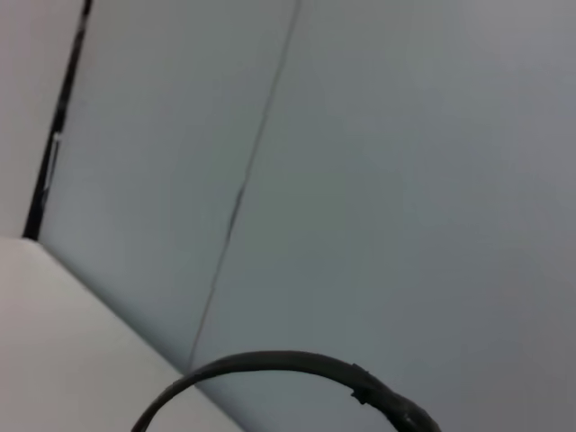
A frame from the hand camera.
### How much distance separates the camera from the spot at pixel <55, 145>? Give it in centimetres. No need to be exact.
81 cm

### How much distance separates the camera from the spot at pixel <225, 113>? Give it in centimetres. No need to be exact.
56 cm

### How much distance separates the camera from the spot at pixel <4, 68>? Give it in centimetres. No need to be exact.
71 cm

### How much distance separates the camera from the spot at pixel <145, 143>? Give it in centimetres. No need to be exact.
65 cm

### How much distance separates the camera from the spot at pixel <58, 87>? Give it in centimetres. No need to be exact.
76 cm

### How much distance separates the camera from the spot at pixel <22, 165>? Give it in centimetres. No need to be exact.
77 cm

